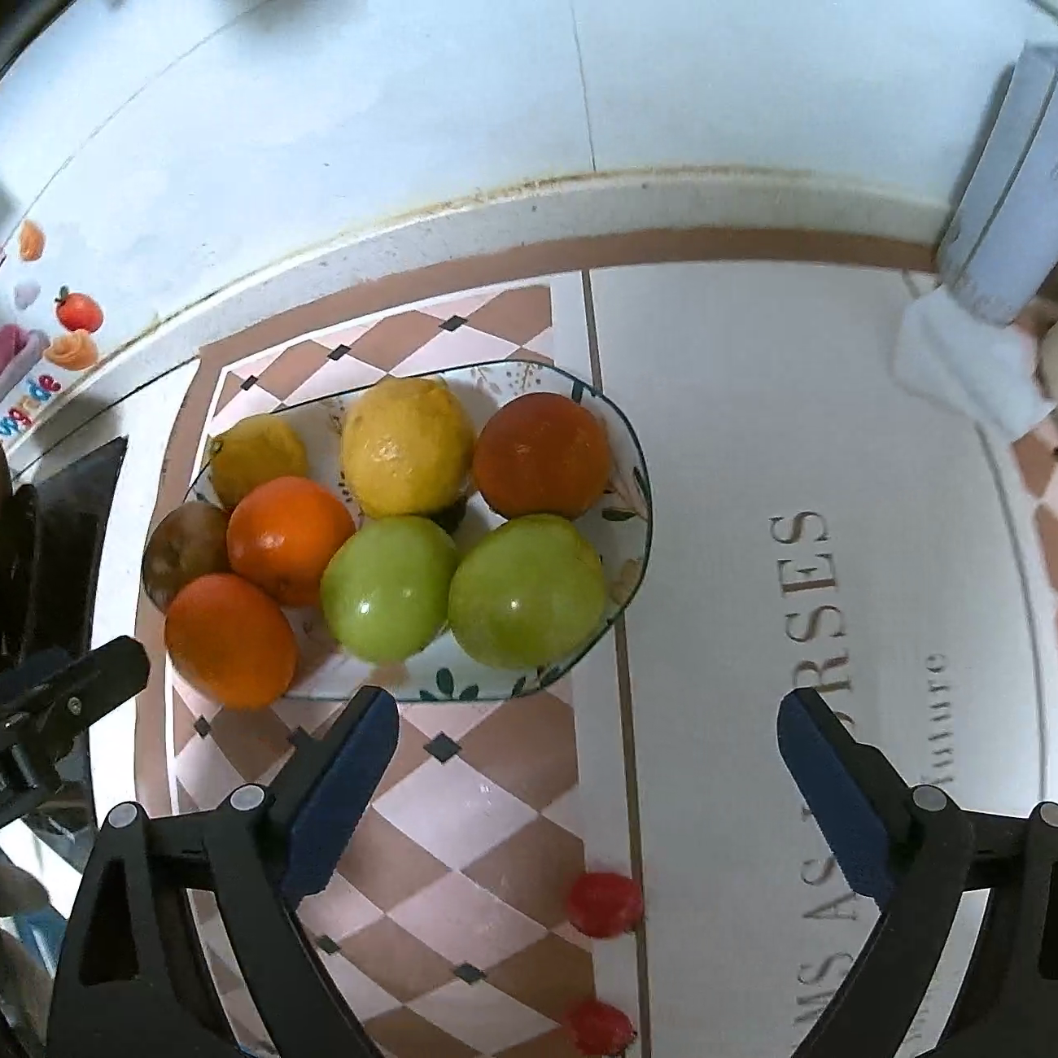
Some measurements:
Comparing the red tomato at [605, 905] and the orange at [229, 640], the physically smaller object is the red tomato.
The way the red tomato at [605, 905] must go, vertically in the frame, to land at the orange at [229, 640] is up.
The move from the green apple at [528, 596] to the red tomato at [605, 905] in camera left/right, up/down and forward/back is 2.7 cm to the right, 12.5 cm down and 0.2 cm back.
